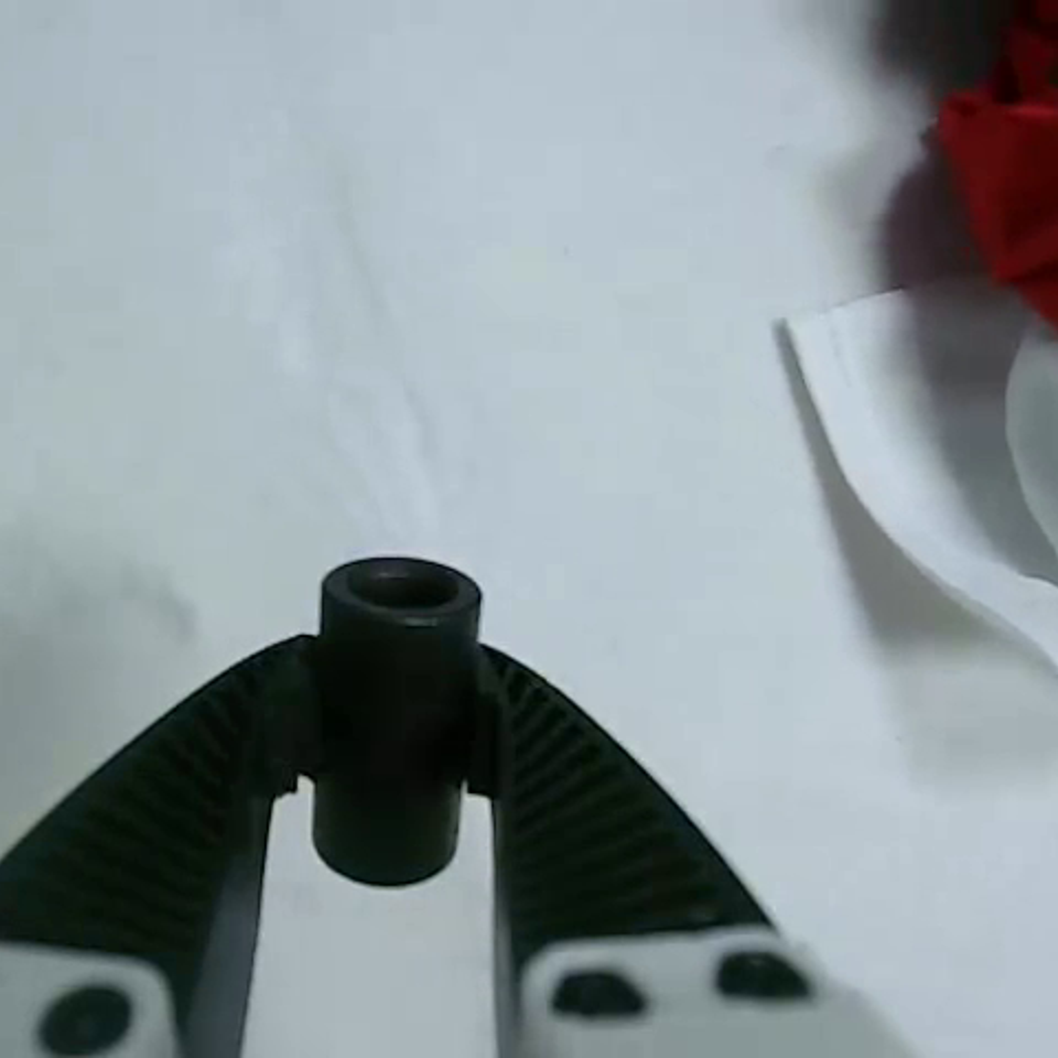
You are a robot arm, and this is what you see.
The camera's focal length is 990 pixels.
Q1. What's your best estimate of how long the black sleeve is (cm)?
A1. I make the black sleeve about 4.6 centimeters.

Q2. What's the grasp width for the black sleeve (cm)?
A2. Close to 2.1 centimeters.

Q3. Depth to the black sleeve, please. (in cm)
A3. Depth: 12.8 centimeters.

